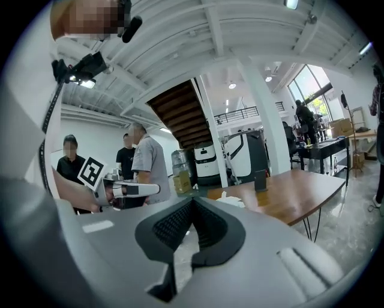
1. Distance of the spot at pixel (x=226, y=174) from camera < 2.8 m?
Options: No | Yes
Yes
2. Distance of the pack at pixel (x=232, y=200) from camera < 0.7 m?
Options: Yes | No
Yes
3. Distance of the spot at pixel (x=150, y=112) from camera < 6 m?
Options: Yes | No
Yes
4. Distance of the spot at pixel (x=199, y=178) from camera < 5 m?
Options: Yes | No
Yes
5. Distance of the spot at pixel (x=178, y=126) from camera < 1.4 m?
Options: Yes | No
No
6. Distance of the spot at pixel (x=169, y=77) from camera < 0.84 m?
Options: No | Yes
No
